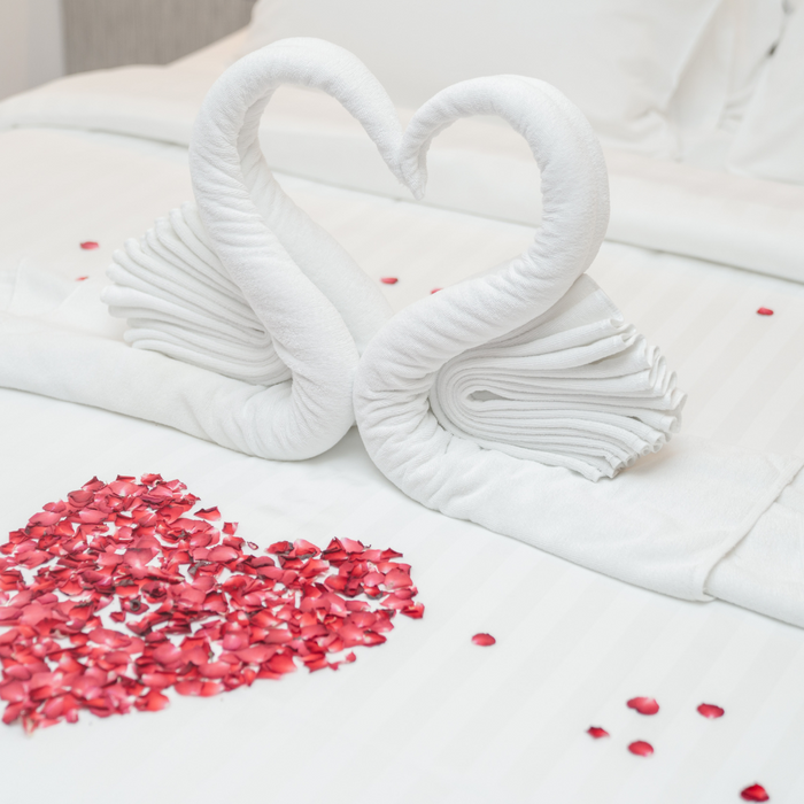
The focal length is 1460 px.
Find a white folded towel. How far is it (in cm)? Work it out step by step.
Position in the image: (233, 284)
Endpoints: (171, 425), (343, 53)
Span in the image = √((343 - 171)² + (425 - 53)²) = 410 px
Real span ≈ 40.0 cm
Distance from the camera = focal length × real span / span in the image = 1460 × 40.0 / 410 = 142.4 cm
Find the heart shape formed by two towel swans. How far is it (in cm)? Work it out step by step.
Position in the image: (333, 310)
Endpoints: (163, 218), (673, 375)
Span in the image = √((673 - 163)² + (375 - 218)²) = 534 px
Real span ≈ 49.8 cm
Distance from the camera = focal length × real span / span in the image = 1460 × 49.8 / 534 = 136.2 cm
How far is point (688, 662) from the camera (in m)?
1.210
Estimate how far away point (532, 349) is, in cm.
132.9
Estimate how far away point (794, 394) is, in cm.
154.3
